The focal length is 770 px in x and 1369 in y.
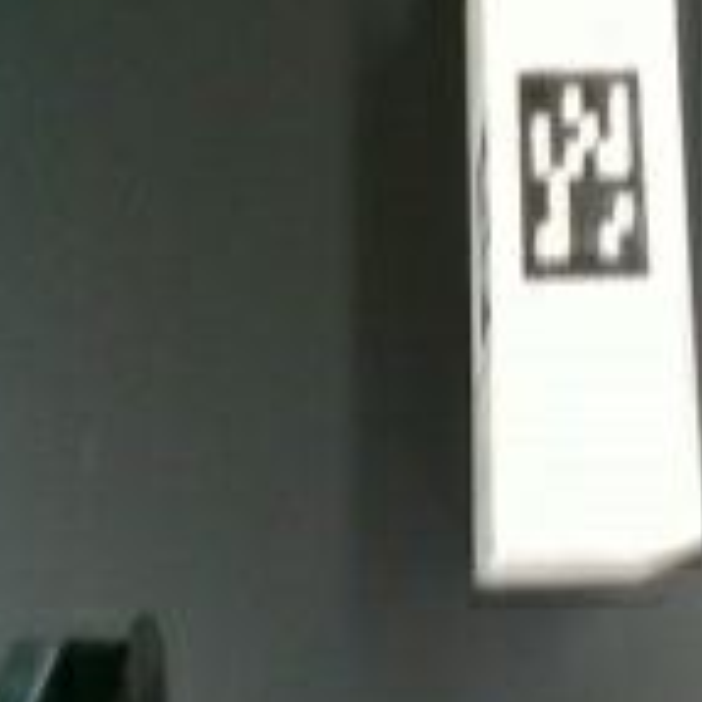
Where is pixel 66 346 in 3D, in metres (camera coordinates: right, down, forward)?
(-0.053, -0.001, 0.152)

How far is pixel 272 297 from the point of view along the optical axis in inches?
5.91

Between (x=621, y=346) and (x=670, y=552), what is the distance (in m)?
0.019

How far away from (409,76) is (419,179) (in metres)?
0.012

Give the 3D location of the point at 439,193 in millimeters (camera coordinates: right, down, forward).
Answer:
(17, -17, 150)

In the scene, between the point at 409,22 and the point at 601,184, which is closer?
the point at 601,184

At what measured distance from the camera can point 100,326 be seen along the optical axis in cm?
15.2

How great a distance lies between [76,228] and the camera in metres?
0.155

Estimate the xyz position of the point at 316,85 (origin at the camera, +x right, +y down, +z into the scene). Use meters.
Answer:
(-0.007, -0.030, 0.154)

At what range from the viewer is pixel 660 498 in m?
0.112

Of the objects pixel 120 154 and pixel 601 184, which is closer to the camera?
pixel 601 184

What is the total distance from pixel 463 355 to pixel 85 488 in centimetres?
7.0

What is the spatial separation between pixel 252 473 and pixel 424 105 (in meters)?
0.052

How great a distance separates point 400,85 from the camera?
0.502 ft

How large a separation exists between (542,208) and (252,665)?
68 millimetres

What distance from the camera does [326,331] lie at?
149mm

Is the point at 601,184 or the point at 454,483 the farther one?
the point at 454,483

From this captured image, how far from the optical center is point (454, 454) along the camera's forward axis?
0.144 metres

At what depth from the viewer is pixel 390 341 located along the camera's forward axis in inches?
5.80

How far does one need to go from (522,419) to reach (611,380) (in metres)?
0.014

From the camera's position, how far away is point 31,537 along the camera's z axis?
14.8 centimetres
